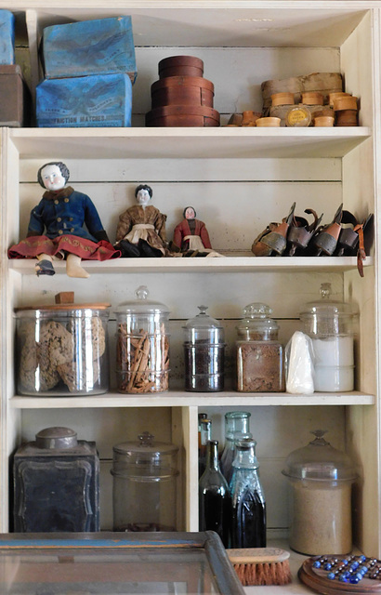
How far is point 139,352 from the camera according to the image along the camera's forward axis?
153 centimetres

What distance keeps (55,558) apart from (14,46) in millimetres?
1282

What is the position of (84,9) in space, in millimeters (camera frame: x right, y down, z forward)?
(-244, -659, 1510)

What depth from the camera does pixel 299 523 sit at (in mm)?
1518

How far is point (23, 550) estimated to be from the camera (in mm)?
682

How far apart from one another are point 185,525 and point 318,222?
764mm

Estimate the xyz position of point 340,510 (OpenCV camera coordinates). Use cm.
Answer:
(34, 48, 149)

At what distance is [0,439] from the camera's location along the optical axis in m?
1.45

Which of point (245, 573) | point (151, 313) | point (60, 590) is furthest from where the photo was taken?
point (151, 313)

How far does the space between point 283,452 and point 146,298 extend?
54cm

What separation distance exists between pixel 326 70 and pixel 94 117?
661mm

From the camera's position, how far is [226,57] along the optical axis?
68.8 inches

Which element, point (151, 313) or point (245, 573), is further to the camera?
point (151, 313)

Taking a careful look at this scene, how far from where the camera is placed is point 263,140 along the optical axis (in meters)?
1.54

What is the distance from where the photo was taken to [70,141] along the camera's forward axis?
1.53 m

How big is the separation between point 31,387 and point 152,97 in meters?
0.75

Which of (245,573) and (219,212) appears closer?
(245,573)

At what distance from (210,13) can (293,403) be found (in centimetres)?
92

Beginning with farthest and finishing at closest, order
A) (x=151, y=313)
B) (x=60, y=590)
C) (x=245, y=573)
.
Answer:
(x=151, y=313), (x=245, y=573), (x=60, y=590)

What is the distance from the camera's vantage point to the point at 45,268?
1419mm

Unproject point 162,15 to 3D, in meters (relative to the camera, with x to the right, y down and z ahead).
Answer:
(-0.07, -0.66, 1.54)

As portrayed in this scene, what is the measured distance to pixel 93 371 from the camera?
4.93 feet
